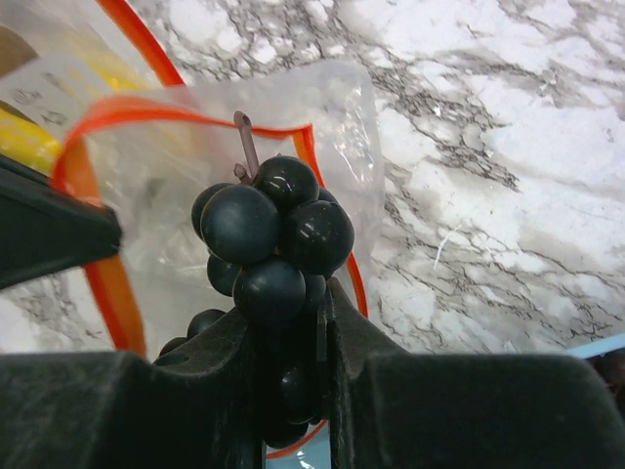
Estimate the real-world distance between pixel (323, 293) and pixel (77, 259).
0.076 m

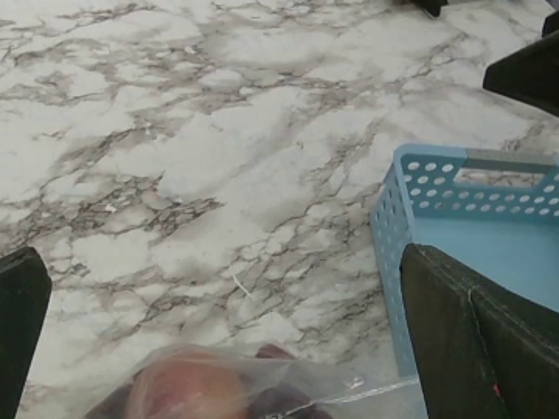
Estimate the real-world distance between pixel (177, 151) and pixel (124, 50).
0.132 m

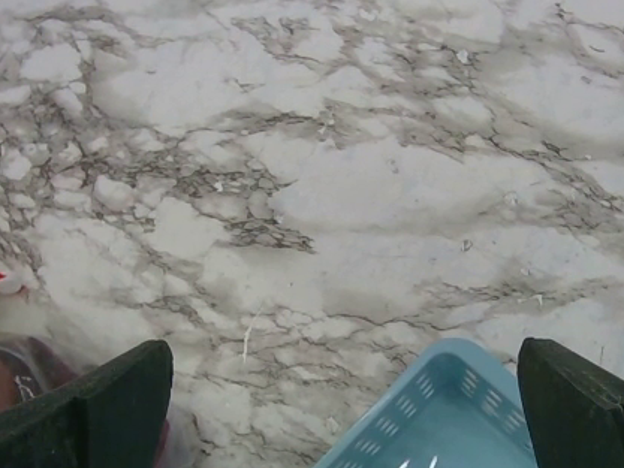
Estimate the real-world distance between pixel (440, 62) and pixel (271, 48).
0.134 m

